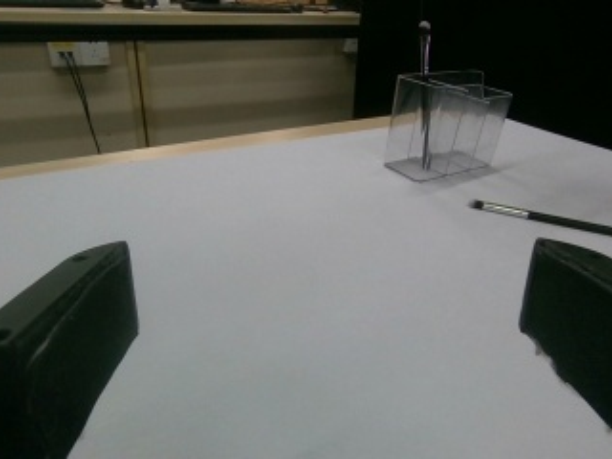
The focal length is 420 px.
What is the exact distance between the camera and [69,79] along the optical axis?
4.207 feet

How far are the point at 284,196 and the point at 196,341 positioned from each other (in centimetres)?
19.6

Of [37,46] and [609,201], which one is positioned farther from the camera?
[37,46]

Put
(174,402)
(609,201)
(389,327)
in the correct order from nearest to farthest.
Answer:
(174,402) → (389,327) → (609,201)

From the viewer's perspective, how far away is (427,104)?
420mm

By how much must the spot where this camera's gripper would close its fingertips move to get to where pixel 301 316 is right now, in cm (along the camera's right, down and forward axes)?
(-0.8, 4.6, 14.3)

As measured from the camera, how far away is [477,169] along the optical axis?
1.626 ft

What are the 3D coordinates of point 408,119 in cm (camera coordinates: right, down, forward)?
(10.7, -11.6, 44.2)

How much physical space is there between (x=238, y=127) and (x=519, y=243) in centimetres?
149.7

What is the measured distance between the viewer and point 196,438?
18.3 centimetres

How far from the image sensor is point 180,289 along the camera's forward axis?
27.0 centimetres

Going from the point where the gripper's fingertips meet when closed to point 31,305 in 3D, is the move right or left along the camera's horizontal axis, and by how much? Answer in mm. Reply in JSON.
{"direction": "left", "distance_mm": 48}

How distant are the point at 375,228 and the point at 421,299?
0.305 feet

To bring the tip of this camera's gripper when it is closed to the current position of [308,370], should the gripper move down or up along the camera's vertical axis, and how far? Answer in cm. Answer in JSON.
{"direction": "down", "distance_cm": 6.7}

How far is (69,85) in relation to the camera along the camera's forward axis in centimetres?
129.0

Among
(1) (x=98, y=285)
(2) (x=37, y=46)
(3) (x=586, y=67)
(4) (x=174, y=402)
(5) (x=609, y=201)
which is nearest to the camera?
(1) (x=98, y=285)

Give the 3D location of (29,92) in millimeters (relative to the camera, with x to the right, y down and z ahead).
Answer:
(-851, -421, 1233)

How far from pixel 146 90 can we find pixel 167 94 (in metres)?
0.078

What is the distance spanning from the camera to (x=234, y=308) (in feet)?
0.844

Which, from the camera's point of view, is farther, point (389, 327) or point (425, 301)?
point (425, 301)

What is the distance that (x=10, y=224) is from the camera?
319mm

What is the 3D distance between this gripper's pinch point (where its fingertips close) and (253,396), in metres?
0.122

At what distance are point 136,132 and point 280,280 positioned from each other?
1.412 m

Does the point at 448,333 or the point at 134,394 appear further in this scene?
the point at 448,333

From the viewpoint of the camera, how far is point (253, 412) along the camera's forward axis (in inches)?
7.75

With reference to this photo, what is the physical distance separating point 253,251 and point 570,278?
0.248 metres

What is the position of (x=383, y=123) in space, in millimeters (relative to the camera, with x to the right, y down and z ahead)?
(128, -177, 698)
